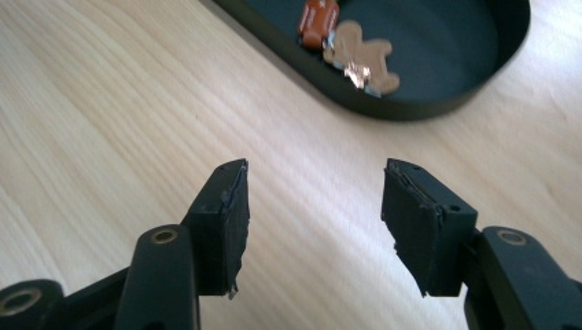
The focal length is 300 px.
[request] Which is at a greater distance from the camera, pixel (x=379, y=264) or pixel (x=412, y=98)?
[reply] pixel (x=412, y=98)
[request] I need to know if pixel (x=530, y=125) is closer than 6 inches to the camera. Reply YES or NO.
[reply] NO
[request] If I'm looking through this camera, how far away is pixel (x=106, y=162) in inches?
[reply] 7.7 inches
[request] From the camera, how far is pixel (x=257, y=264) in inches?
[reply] 6.8 inches
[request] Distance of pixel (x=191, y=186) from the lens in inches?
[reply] 7.5 inches
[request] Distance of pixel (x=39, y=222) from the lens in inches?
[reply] 7.3 inches
